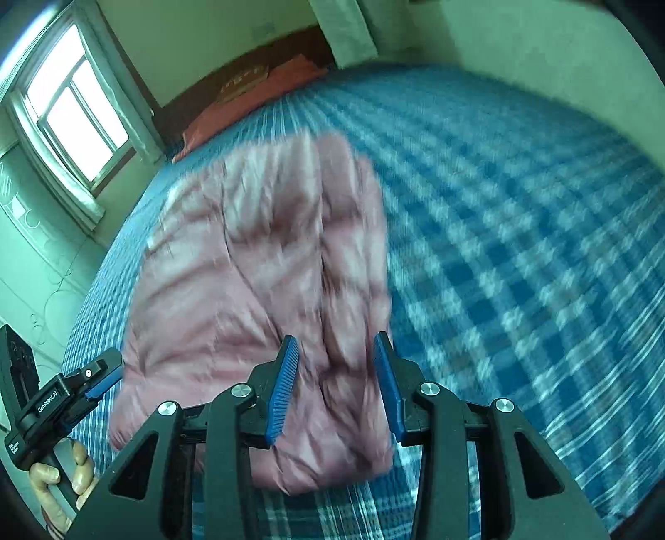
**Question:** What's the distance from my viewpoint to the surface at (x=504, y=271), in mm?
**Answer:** 170 millimeters

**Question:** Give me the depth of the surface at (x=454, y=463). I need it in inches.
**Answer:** 1.7 inches

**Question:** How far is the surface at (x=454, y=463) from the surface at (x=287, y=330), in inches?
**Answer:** 4.8 inches

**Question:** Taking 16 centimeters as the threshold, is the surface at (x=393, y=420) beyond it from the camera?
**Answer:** no

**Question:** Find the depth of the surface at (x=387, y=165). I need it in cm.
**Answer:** 30.5 centimeters

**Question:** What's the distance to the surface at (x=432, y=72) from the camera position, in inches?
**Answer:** 21.7 inches

